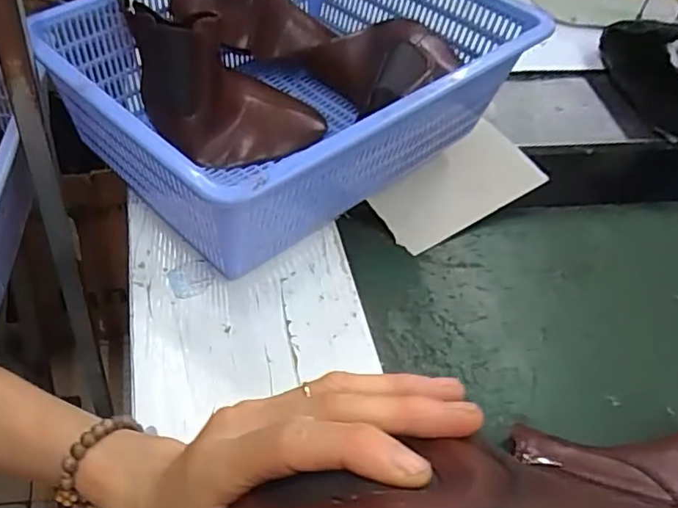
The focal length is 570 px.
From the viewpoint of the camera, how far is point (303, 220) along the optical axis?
0.603 meters

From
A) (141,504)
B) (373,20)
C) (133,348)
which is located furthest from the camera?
(373,20)

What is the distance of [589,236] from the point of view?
0.808 metres

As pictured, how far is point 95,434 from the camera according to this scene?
0.282 meters

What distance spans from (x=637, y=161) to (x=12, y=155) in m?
1.094

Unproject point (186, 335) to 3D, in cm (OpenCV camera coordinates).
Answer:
(-15.1, 8.1, 53.7)

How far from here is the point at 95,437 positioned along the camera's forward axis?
282 millimetres

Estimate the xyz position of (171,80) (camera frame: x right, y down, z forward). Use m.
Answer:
(-0.204, -0.204, 0.686)

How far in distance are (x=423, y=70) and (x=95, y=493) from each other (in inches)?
23.26

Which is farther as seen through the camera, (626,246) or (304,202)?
(626,246)

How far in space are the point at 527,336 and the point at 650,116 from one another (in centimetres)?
43.0

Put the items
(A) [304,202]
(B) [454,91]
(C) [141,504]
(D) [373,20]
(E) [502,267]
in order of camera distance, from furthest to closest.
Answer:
(D) [373,20] > (E) [502,267] > (B) [454,91] > (A) [304,202] > (C) [141,504]

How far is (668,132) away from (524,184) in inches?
9.26

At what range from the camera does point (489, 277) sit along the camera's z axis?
0.716 meters

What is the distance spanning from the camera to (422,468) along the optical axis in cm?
17.8

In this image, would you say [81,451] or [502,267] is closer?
[81,451]

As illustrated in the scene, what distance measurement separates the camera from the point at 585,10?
1.100 metres

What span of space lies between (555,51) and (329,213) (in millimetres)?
590

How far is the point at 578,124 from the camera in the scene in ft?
3.035

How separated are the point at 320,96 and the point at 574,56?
440mm

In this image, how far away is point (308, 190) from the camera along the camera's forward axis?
0.550 meters

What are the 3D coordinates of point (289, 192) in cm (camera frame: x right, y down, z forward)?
(-4.8, -5.2, 51.8)

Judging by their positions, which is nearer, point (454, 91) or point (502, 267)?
point (454, 91)
